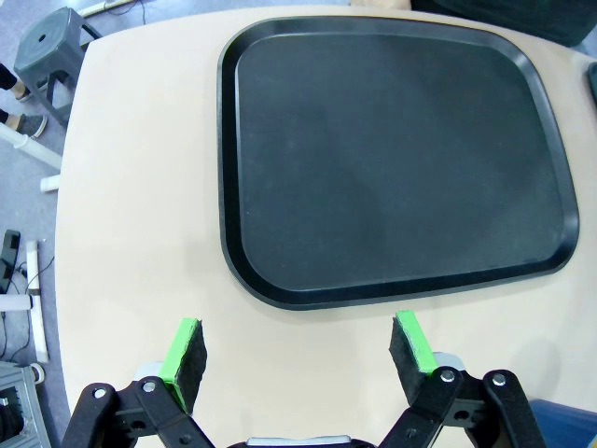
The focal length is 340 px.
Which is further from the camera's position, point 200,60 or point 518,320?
point 200,60

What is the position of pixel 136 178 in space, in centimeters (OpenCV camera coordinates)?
(-14.0, -4.4, 27.0)

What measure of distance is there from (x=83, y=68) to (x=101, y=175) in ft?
0.460

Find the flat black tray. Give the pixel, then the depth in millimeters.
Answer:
(391, 159), 271 millimeters

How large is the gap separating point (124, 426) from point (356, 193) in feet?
0.747

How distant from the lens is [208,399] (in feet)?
0.799

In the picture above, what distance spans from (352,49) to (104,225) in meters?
0.278

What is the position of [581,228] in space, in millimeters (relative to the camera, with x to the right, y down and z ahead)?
(306, -1, 272)

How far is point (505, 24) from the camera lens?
0.339 meters

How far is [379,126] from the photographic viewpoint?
0.276m

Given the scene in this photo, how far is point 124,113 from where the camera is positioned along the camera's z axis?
279 mm

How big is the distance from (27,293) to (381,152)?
4.582 ft

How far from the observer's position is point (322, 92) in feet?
0.916

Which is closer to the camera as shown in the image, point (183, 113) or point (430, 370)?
point (430, 370)

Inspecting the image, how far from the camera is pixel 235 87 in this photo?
0.278m

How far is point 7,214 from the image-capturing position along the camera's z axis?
1091 mm

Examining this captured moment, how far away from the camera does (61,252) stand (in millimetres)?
259

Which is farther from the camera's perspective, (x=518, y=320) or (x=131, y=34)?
(x=131, y=34)
